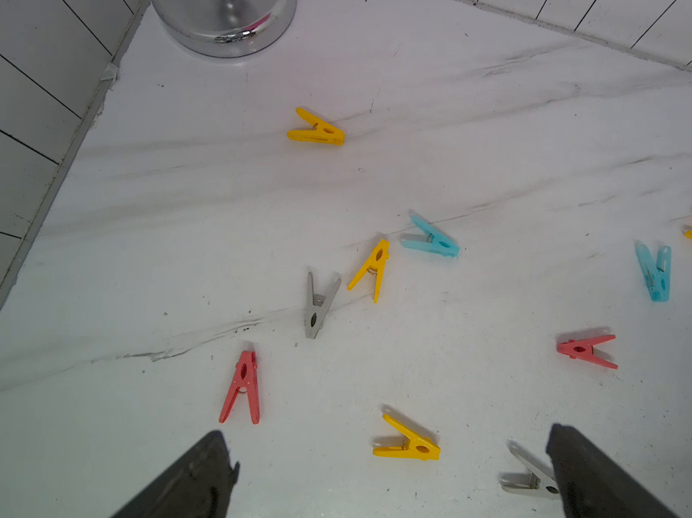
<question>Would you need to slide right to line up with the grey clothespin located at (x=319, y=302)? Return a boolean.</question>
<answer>false</answer>
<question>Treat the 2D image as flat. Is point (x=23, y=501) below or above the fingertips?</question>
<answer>below</answer>
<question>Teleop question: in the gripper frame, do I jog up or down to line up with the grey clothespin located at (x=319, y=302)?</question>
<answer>down</answer>
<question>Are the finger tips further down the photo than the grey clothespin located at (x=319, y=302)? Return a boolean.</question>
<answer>true</answer>
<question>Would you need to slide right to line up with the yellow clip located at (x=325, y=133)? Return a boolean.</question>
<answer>false</answer>
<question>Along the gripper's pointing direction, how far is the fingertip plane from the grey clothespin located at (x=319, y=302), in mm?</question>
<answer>187 mm</answer>
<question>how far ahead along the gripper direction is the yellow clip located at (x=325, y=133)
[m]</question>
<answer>0.283 m</answer>
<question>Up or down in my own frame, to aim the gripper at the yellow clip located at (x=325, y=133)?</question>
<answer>up</answer>
